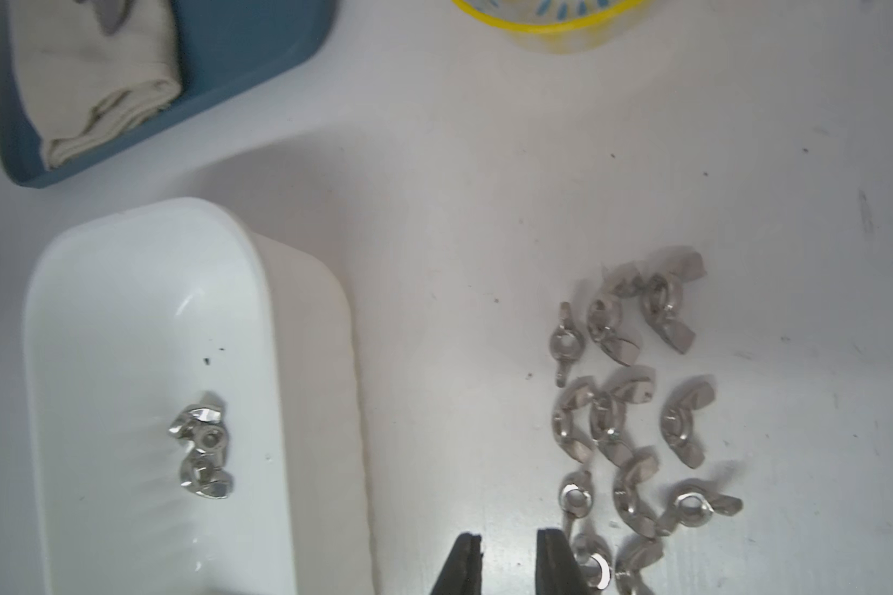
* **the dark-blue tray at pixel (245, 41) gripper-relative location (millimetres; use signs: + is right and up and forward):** -140, 136, 201
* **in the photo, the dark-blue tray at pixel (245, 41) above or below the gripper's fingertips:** above
